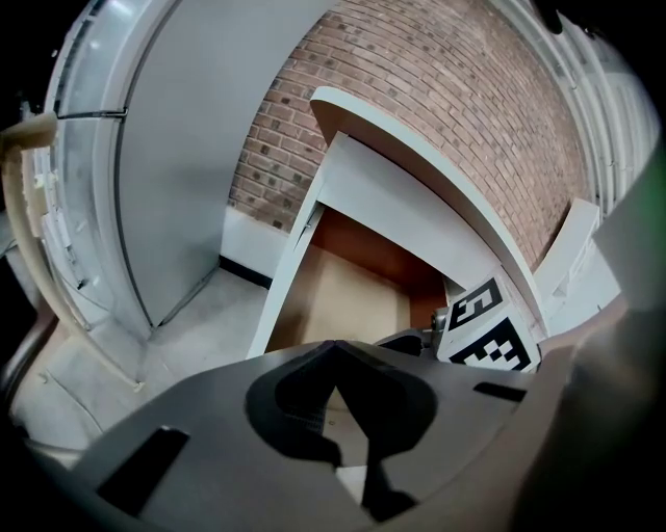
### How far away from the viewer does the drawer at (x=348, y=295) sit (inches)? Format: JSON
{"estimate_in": 12.0}

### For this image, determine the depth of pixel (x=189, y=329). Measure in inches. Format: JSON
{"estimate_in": 19.2}

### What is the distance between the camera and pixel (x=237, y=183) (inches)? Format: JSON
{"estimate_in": 24.8}

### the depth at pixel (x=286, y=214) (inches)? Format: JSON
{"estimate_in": 28.1}

